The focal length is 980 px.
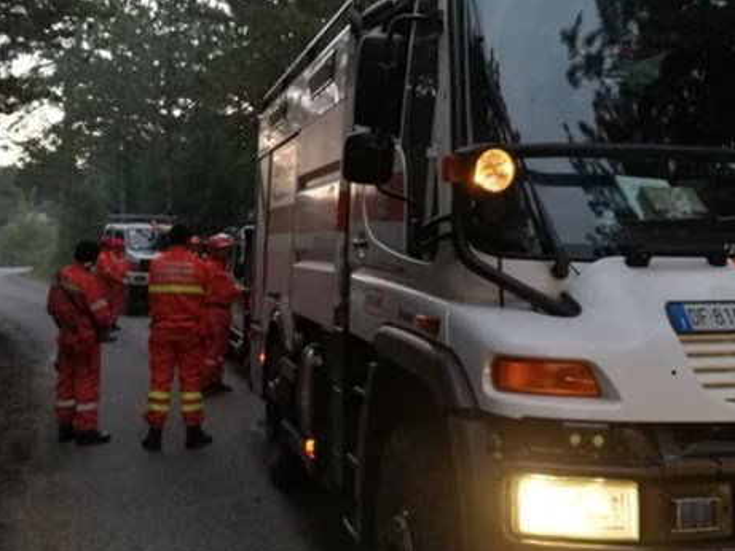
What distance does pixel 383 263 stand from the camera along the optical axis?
4156 mm

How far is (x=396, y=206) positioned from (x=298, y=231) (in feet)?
7.67

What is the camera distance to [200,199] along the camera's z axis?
108 ft

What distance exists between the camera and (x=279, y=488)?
22.5 ft

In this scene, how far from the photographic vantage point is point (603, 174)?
308 centimetres

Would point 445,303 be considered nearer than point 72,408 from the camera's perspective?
Yes

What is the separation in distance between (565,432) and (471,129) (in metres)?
1.08

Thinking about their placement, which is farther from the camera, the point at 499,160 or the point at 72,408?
the point at 72,408

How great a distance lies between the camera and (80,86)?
1943 inches

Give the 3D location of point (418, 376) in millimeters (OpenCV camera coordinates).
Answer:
(167, 330, 3203)

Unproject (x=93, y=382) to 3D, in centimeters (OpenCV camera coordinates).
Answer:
(-234, 92, 837)

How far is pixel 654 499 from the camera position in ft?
8.40

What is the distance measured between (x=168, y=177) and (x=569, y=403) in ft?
120

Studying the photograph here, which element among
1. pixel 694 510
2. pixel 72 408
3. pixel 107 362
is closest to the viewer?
pixel 694 510

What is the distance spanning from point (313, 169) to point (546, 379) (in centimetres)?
341

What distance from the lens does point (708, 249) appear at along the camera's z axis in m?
2.95

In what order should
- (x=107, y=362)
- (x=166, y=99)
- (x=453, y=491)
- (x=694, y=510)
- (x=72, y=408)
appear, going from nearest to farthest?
(x=694, y=510) → (x=453, y=491) → (x=72, y=408) → (x=107, y=362) → (x=166, y=99)

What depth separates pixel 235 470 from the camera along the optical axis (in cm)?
743

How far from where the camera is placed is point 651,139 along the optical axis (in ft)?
10.5

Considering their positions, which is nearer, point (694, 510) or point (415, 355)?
point (694, 510)

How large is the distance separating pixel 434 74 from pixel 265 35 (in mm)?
17823

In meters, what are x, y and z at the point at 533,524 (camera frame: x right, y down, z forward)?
(0.44, 0.66, 2.61)

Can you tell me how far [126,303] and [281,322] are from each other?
1622 cm
